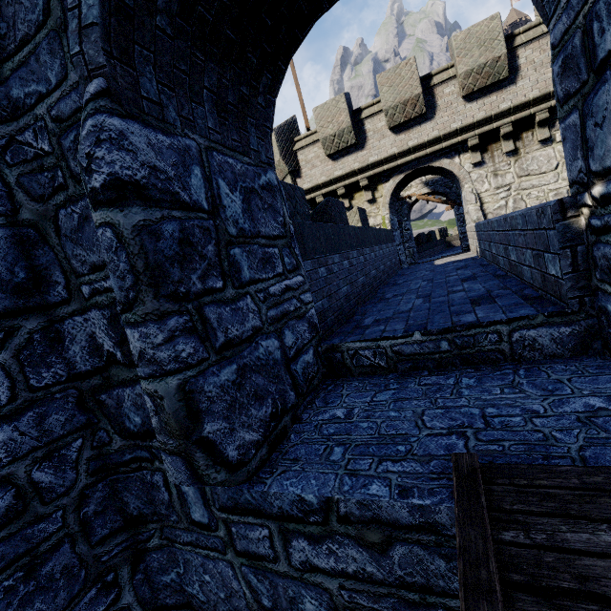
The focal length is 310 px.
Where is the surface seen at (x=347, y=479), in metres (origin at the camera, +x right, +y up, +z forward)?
(0.29, -1.23, 2.15)

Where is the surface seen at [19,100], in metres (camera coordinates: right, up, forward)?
(-2.27, 1.62, 2.42)

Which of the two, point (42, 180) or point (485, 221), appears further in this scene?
point (485, 221)

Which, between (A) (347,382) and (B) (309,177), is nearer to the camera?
(A) (347,382)

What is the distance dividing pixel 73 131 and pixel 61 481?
2.86m

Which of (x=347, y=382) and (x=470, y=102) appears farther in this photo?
(x=470, y=102)

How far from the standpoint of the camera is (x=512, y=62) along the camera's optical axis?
9.83m

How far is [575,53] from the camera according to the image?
2.24m

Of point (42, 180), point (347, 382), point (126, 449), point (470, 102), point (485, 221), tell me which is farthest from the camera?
point (470, 102)

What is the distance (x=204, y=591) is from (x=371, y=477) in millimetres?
2171

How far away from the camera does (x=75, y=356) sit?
107 inches

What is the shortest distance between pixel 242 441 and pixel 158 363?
888mm

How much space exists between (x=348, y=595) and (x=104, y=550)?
2.24 metres

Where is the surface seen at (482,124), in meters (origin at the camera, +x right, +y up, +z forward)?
(6.10, 6.23, 10.52)

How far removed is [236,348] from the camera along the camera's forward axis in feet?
8.24

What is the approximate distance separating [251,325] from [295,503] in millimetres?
1427

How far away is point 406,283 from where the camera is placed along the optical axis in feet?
26.1

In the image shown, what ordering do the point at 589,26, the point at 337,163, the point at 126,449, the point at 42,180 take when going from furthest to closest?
the point at 337,163 > the point at 126,449 > the point at 42,180 > the point at 589,26

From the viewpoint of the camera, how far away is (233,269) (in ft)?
8.79

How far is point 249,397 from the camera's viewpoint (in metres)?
2.54

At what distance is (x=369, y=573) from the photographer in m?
2.05

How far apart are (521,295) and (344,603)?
3769 mm

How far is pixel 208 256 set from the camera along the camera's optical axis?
2.43m
